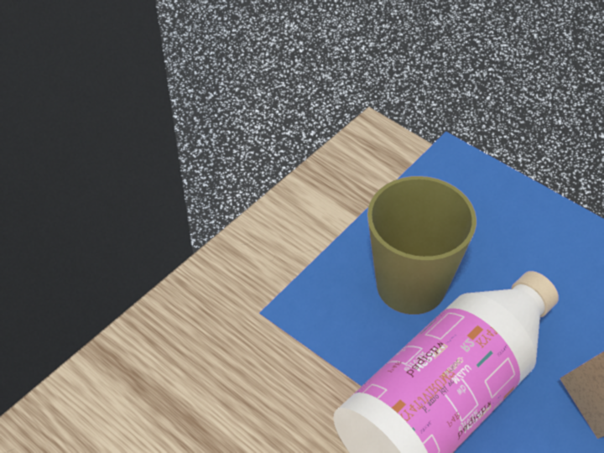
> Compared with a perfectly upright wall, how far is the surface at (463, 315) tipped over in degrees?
about 66°
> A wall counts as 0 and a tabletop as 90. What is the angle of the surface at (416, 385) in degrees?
about 88°
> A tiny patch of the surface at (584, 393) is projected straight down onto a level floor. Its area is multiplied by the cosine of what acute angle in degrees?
about 90°
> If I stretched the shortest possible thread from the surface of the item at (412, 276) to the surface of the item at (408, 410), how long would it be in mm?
about 16 millimeters
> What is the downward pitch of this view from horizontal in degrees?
about 51°
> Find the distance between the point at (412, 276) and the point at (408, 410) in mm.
about 107 millimeters
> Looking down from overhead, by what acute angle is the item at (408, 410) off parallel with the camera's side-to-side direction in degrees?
about 45°
